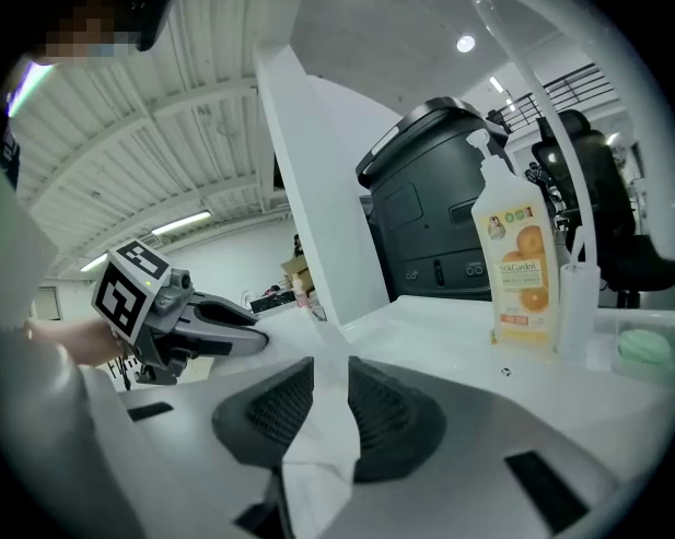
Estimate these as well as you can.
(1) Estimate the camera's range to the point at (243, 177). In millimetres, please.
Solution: 2414 mm
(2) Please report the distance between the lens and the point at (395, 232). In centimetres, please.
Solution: 61.5 cm
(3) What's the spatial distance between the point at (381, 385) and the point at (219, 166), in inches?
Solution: 120.7 in
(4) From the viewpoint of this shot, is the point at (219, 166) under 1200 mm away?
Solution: no
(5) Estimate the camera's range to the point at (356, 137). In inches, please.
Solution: 58.4 in
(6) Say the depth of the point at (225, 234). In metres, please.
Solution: 3.568 m
